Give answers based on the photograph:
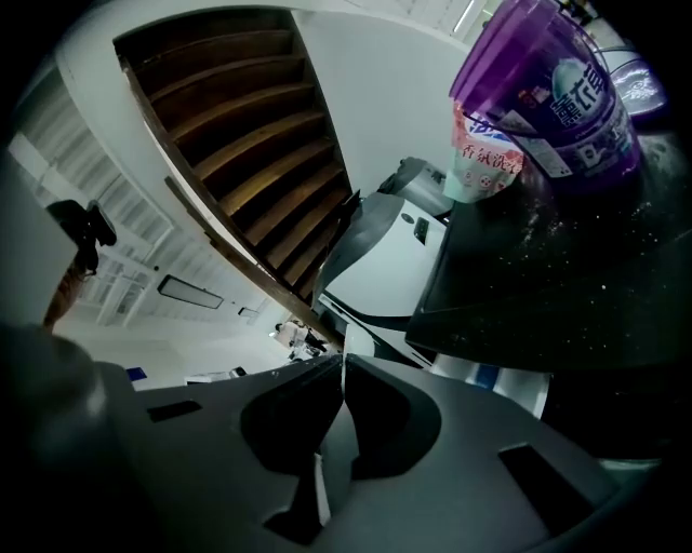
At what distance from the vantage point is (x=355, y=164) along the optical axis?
1.466 metres

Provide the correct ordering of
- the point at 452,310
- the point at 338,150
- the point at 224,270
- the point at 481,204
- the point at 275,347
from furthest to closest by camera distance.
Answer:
1. the point at 275,347
2. the point at 224,270
3. the point at 338,150
4. the point at 481,204
5. the point at 452,310

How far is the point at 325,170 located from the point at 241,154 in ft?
2.836

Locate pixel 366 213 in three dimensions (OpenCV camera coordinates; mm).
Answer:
(72, -203, 508)

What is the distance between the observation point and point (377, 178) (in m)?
1.481

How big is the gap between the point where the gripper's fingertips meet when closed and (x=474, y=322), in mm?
155

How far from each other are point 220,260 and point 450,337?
2803 mm

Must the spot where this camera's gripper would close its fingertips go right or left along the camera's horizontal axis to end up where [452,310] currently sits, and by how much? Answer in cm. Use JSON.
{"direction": "right", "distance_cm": 15.1}

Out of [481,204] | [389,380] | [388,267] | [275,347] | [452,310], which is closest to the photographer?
[389,380]

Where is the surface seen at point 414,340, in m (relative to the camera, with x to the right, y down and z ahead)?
(0.106, 0.097, 0.223)

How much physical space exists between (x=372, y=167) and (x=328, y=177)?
1.455 ft

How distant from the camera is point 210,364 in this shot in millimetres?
1814

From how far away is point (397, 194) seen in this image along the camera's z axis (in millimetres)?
924

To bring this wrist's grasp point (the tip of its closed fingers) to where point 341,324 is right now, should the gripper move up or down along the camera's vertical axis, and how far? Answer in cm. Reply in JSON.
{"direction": "down", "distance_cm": 18.3}

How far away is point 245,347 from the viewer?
305.2cm

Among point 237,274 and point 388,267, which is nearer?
point 388,267

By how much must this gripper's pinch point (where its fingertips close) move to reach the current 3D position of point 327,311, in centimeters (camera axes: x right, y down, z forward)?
(-7.1, 11.4, 63.6)

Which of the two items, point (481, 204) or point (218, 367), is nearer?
point (481, 204)

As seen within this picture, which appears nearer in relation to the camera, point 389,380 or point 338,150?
point 389,380

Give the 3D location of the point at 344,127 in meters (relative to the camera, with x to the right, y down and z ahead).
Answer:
(0.005, -1.345, 1.183)

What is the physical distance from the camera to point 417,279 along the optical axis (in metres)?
0.460

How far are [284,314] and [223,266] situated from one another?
255.9 cm

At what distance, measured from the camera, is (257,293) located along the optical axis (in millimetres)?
4132

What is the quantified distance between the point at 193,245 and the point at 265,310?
10.258ft

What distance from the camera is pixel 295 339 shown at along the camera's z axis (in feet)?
13.779

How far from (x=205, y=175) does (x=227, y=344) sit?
3.102 m

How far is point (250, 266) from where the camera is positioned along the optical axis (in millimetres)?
1487
